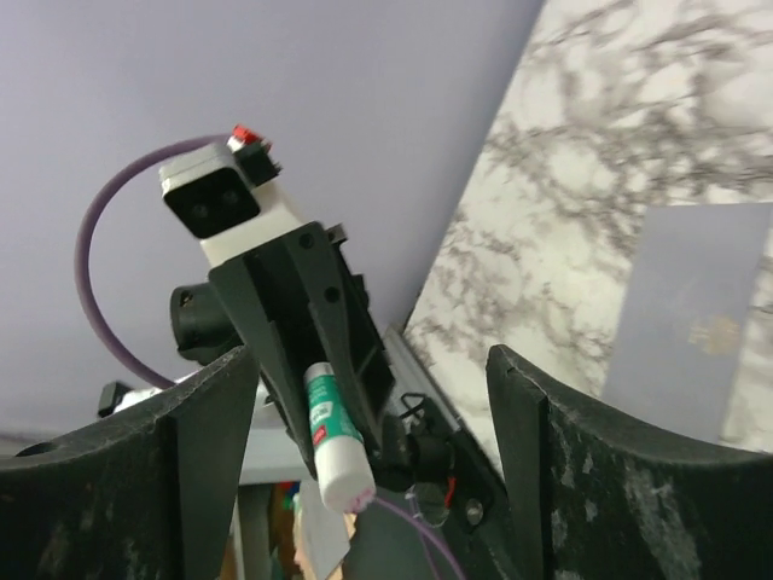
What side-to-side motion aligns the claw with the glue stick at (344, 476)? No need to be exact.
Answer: 0.01 metres left
